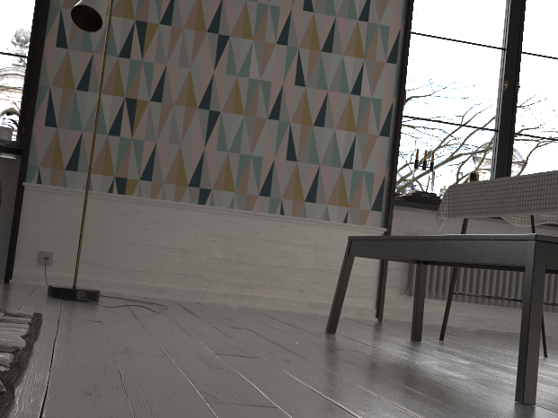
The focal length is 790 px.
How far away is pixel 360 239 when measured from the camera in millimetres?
3561

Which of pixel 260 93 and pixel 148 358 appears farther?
pixel 260 93

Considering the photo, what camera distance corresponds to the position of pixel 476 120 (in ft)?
130

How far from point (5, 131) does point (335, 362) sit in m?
2.86

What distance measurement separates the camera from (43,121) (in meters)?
4.68

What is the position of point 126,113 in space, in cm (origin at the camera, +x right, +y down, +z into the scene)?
(-93, -59, 481)

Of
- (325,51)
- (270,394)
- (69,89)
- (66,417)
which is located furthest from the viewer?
(325,51)

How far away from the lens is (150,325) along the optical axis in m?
3.07

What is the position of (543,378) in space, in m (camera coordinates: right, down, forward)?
(0.92, 0.59, 2.85)

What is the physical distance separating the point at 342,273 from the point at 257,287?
1.36 meters

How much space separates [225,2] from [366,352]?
2798 mm

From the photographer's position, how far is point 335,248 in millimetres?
5106

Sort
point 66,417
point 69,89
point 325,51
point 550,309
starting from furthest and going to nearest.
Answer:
point 550,309 → point 325,51 → point 69,89 → point 66,417

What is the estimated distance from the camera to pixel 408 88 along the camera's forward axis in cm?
3888

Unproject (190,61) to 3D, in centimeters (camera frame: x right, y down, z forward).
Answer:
(-56, -92, 492)

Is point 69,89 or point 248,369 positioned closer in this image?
point 248,369

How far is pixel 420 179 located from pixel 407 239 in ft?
119

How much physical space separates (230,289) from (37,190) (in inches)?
51.8

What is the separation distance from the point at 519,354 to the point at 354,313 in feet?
9.61

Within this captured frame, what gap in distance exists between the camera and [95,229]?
186 inches

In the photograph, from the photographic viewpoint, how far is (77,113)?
15.5 feet

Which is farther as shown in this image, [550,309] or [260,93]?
[550,309]

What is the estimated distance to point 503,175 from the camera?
565cm
